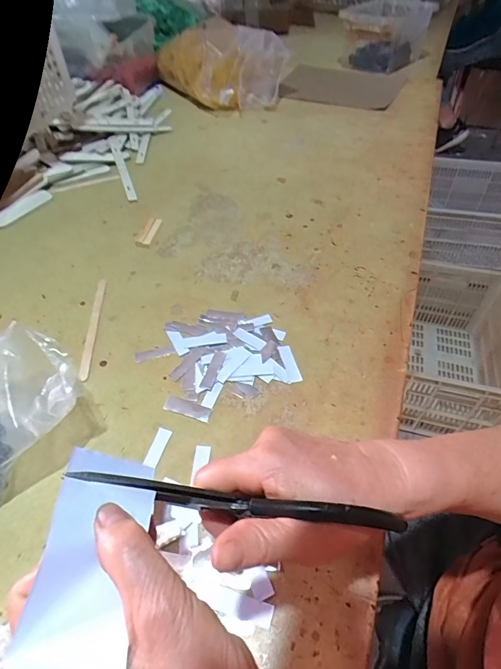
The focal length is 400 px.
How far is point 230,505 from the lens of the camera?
22.4 cm

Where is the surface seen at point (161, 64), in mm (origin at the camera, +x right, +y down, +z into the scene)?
(-212, -646, 964)

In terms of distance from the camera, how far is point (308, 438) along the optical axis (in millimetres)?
252

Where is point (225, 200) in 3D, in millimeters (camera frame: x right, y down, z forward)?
(-39, -210, 635)

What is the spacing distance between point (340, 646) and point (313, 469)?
137 millimetres

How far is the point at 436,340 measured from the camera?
4.576ft

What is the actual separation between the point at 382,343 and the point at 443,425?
0.828m

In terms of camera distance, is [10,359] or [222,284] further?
[222,284]

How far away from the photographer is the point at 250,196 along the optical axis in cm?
64.5

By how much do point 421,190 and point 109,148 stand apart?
546 millimetres

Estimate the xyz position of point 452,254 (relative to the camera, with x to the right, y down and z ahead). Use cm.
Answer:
(76.6, -30.4, 152.9)

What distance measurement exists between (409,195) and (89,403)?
542mm

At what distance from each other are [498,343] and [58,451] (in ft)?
3.953

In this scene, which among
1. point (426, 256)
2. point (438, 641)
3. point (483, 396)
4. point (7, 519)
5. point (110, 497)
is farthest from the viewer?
point (426, 256)

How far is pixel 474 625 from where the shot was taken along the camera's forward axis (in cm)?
35.7

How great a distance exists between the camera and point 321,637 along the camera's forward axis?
0.882 ft

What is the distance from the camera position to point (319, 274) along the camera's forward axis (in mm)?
513

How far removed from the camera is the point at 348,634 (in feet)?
0.883

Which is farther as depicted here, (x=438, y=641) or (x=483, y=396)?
(x=483, y=396)

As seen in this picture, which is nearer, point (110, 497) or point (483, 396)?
point (110, 497)

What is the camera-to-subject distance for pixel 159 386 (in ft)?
1.336

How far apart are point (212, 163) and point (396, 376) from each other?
0.522 metres

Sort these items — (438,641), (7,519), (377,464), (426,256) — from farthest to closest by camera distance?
1. (426,256)
2. (438,641)
3. (7,519)
4. (377,464)
